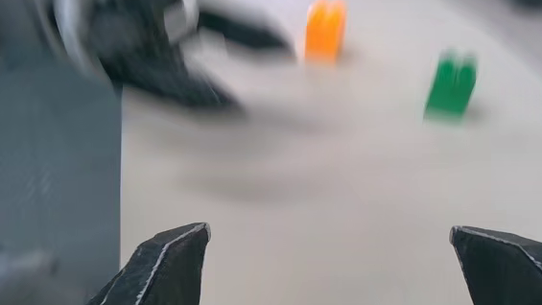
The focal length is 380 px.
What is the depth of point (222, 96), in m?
0.24
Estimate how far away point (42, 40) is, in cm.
23.5
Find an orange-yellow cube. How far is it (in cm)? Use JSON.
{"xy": [327, 14], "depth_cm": 35.4}
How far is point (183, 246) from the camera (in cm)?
8.1
